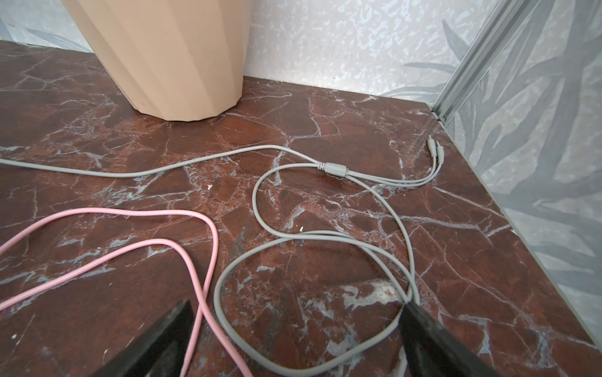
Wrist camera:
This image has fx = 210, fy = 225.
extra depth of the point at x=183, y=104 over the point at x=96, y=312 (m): 0.105
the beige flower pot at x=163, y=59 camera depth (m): 0.204
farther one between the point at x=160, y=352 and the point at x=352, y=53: point at x=352, y=53
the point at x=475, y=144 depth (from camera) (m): 0.381
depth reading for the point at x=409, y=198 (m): 0.248
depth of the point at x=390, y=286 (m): 0.182
